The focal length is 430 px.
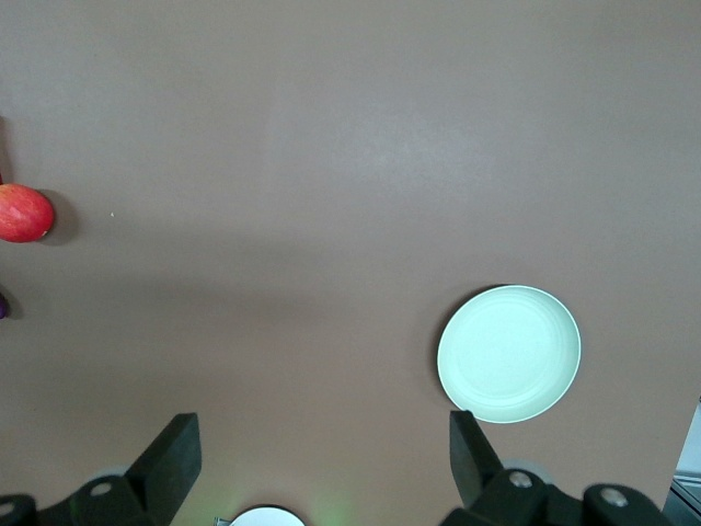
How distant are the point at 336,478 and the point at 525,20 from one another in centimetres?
75.4

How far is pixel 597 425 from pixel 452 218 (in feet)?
1.422

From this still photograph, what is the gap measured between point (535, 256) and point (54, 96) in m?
0.726

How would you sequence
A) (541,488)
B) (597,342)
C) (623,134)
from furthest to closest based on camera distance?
(597,342) > (623,134) > (541,488)

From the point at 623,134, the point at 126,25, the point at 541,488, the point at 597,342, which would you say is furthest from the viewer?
the point at 597,342

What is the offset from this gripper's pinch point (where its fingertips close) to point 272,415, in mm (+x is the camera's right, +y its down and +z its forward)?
(-119, 183, 515)

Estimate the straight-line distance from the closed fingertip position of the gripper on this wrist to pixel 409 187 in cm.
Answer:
49.6

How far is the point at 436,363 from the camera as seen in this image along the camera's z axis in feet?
2.207

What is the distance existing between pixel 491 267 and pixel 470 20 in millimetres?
352

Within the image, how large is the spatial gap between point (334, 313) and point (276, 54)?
1.244 feet

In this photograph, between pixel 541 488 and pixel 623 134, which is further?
pixel 623 134

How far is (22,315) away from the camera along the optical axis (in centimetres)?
63.1

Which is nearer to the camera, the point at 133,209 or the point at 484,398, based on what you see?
the point at 133,209

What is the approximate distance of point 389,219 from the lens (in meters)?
0.628

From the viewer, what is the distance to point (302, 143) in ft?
1.975

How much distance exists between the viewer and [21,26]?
560mm

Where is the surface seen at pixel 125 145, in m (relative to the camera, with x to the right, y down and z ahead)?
(-0.321, -0.168, 0.593)

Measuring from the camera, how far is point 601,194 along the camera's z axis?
63.1 centimetres

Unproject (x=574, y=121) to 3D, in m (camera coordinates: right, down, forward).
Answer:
(0.321, -0.208, 0.610)

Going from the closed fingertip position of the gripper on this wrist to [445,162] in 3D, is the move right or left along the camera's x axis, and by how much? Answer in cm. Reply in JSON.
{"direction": "right", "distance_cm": 14.4}

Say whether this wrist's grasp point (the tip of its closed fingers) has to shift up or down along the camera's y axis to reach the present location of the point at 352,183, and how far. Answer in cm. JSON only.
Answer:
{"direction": "up", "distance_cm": 17.7}

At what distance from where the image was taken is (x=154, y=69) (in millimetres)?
576

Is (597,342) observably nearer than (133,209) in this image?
No

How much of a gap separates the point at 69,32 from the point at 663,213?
88.7 centimetres

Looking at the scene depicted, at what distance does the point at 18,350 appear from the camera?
641mm

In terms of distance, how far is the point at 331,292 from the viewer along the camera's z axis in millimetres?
645

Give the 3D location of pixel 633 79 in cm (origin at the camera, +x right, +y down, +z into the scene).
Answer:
(40.2, -26.5, 60.1)
